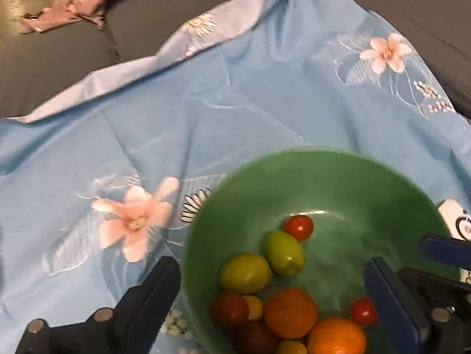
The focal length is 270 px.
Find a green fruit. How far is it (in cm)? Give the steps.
Position in the image: (244, 274)
Edges: (222, 266), (270, 279)
Span in pixels = √((270 − 222)² + (279 − 266)²) = 50 px
Real span ≈ 4.1 cm
Depth = focal length × real span / span in pixels = 270 × 4.1 / 50 = 22.1 cm
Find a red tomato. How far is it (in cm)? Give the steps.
Position in the image: (300, 225)
Edges: (288, 218), (311, 233)
Span in pixels = √((311 − 288)² + (233 − 218)²) = 27 px
Real span ≈ 2.6 cm
Depth = focal length × real span / span in pixels = 270 × 2.6 / 27 = 26.0 cm
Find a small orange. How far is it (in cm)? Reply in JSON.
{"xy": [336, 341], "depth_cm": 16.7}
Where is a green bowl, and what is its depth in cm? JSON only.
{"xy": [365, 209], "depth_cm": 24.4}
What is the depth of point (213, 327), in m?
0.17
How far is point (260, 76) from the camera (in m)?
0.48
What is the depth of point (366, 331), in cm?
19.5
